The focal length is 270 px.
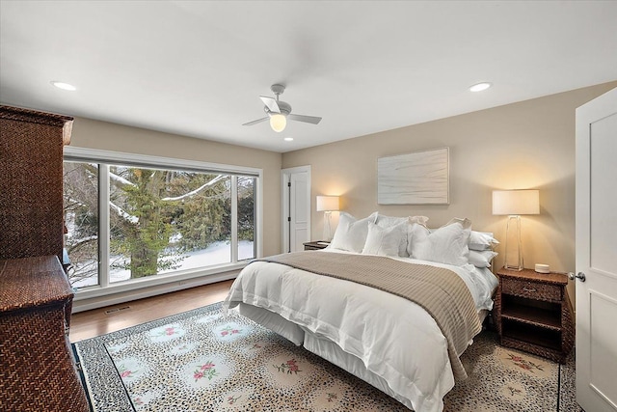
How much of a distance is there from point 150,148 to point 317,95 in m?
2.70

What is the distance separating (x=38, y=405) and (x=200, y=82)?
247 cm

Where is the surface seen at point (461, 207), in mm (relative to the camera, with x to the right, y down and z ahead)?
(1894, 24, 3379)

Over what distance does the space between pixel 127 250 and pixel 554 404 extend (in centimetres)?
480

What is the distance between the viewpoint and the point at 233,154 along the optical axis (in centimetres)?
495

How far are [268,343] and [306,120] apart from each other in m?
2.19

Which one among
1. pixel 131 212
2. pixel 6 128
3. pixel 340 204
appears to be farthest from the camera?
pixel 340 204

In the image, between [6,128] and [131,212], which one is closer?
[6,128]

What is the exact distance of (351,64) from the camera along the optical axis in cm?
217

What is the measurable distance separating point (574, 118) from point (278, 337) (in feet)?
11.9

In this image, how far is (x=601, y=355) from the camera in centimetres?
165

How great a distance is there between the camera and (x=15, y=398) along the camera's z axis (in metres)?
0.59

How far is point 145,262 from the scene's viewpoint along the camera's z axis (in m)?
4.09

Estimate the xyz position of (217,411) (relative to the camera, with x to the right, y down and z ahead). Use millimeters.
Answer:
(-596, 1344, 1784)

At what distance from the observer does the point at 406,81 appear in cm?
248

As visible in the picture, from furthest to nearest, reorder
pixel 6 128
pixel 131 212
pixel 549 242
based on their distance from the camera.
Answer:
pixel 131 212 → pixel 549 242 → pixel 6 128

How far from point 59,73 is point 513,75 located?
3.88 meters

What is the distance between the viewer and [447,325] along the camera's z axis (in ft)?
5.63

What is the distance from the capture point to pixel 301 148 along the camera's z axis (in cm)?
531

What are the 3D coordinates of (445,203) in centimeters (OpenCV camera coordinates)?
(175, -4, 347)

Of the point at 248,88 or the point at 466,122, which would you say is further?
the point at 466,122

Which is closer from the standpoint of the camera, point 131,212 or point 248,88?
point 248,88

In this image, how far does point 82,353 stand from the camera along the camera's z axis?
246 cm
